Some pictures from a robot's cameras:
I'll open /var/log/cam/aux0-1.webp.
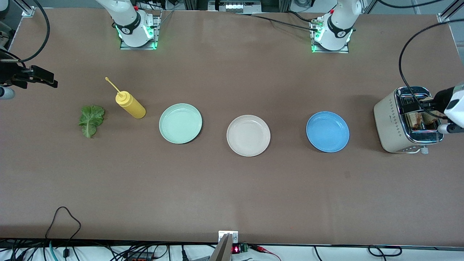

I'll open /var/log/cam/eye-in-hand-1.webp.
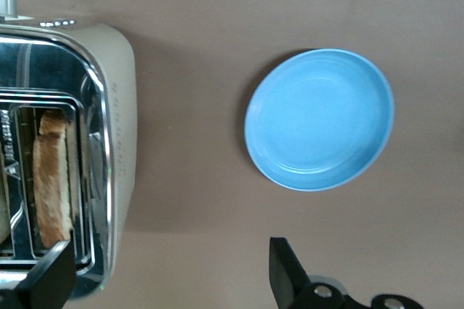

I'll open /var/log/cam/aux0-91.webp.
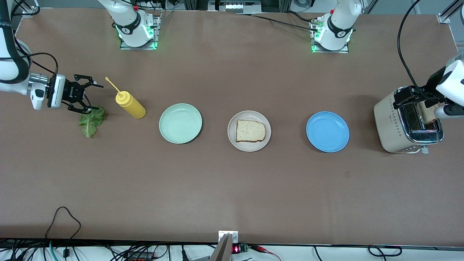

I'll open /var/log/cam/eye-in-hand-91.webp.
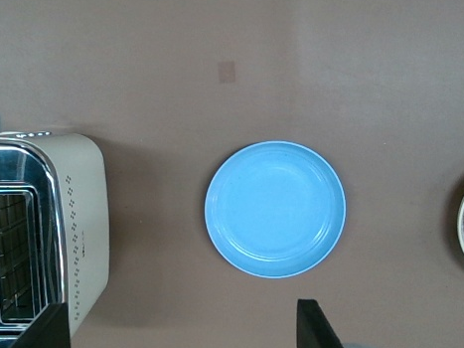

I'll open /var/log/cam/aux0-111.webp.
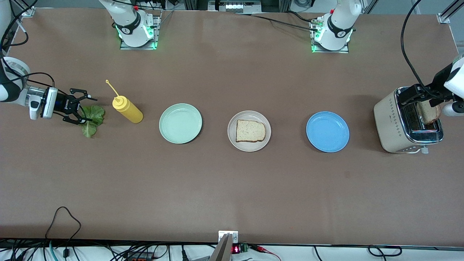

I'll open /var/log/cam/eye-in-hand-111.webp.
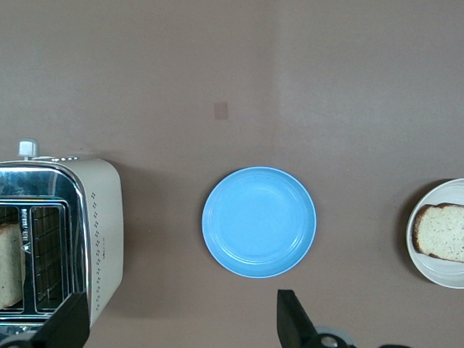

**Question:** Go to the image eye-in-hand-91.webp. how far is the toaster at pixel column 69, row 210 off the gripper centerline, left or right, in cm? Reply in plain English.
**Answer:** It's 14.0cm to the left.

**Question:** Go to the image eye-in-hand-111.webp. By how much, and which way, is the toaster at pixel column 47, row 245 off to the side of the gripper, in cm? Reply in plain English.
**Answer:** Close to 20.0cm to the left.

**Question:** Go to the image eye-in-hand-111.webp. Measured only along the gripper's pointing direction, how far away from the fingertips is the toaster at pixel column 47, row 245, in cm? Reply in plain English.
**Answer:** 25.4cm.

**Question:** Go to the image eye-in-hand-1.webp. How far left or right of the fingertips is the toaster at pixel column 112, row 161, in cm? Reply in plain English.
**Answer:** About 5.7cm to the left, I think.

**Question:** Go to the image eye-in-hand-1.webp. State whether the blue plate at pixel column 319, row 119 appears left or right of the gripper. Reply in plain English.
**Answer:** Easy: right.

